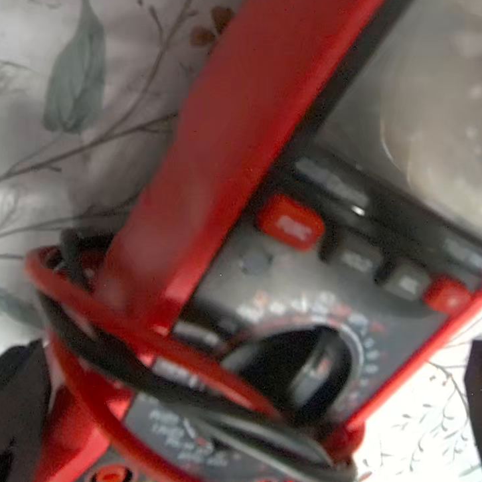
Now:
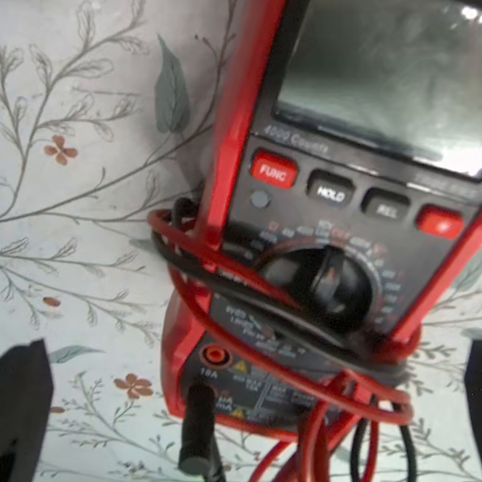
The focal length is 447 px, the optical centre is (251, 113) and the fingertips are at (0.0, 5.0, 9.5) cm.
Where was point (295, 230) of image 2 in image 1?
[287, 305]
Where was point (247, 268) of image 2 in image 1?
[208, 361]
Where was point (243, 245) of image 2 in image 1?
[205, 326]
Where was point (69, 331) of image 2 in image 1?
out of view
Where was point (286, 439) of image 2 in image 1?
out of view
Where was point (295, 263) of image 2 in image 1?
[264, 344]
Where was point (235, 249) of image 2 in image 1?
[191, 332]
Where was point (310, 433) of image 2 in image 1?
out of view
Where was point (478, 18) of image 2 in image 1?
out of view
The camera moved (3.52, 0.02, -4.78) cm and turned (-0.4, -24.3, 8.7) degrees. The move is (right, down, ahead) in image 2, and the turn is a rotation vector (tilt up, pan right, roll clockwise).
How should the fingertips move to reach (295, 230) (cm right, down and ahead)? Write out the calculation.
In image 1: (287, 305)
Lens distortion: small
With the camera's turn undone = (287, 305) rotated by (0.4, 24.3, -8.7) degrees = (532, 306)
Shift in x = 532 - 295 = 237 px
Pixels from centre = 532 - 251 = 281 px
Depth = (focal length * move right - pixels from centre * move ahead) / shift = (447 * 3.52 - 281 * (-4.78)) / 237 = (1573.44 - (-1343.18)) / 237 = 2916.62 / 237 = 12.3 cm
Right of the camera ~ 1.2 cm
Down from the camera ~ 3.0 cm
From the fingertips = (right, down, depth) - fingertips = (1.2, 3.0, 12.3) - (0.0, 5.0, 9.5) = (1.2, -2.0, 2.8) cm
If I closed now, would that point be between the fingertips? no
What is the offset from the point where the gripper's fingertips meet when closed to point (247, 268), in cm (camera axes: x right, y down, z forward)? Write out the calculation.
In image 1: (208, 361)
Lens distortion: small
With the camera's turn undone = (208, 361) rotated by (0.4, 24.3, -8.7) degrees = (444, 363)
Shift in x = 444 - 247 = 197 px
Pixels from centre = 444 - 251 = 193 px
Depth = (focal length * move right - pixels from centre * move ahead) / shift = (447 * 3.52 - 193 * (-4.78)) / 197 = (1573.44 - (-922.54)) / 197 = 2495.98 / 197 = 12.7 cm
Right of the camera ~ -0.1 cm
Down from the camera ~ 4.1 cm
From the fingertips = (right, down, depth) - fingertips = (-0.1, 4.1, 12.7) - (0.0, 5.0, 9.5) = (-0.1, -0.9, 3.2) cm
If I closed now, would that point be between the fingertips? no
